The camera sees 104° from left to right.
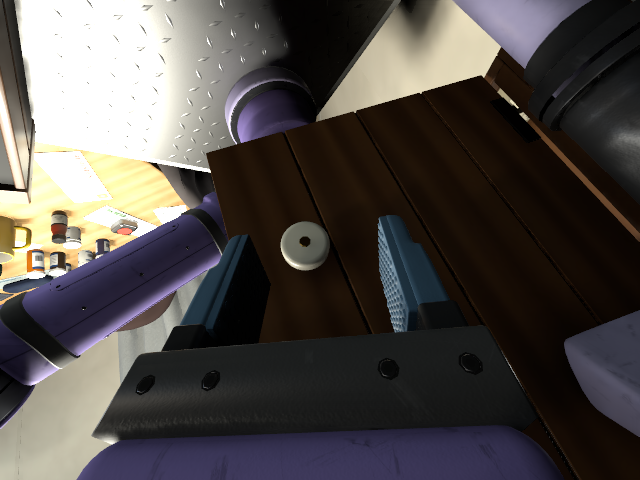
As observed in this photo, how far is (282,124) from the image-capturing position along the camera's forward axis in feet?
1.396

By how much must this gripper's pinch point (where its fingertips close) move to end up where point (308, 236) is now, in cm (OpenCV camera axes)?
(-0.7, -1.0, 3.9)

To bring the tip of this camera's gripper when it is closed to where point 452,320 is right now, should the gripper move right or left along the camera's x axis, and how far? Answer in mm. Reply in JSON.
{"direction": "right", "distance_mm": 37}

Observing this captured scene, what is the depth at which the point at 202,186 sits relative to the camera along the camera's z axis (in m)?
0.805

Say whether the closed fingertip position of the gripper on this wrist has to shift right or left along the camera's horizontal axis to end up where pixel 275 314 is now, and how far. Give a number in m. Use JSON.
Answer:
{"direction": "left", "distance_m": 0.031}

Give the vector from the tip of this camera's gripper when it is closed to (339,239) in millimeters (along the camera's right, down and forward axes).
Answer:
(16, -8, 71)

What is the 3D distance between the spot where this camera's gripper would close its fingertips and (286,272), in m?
0.068

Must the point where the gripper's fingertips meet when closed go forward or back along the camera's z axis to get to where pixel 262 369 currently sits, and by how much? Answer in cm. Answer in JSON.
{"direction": "back", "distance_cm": 7.0}

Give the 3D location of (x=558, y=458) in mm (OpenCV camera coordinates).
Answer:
(141, 130, 148)

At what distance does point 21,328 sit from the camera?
0.732ft

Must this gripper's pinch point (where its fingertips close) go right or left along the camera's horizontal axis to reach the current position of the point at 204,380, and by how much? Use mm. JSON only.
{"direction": "left", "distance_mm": 28}

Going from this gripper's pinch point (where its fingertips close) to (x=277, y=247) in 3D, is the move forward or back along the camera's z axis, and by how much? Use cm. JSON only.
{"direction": "forward", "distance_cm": 6.8}

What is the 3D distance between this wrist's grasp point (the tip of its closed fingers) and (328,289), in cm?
6.3

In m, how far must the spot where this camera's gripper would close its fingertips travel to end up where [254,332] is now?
0.049

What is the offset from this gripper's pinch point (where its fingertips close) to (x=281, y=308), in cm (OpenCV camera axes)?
(-2.7, 4.2, 5.0)

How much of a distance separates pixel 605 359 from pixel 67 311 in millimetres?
410

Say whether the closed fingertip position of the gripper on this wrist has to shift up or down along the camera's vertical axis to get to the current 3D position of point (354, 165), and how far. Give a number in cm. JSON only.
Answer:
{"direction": "up", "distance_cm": 7.6}

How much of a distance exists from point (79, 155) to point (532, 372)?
99.0 cm

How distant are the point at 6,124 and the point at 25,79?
13.9 cm

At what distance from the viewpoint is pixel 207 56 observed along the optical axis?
1.343 feet
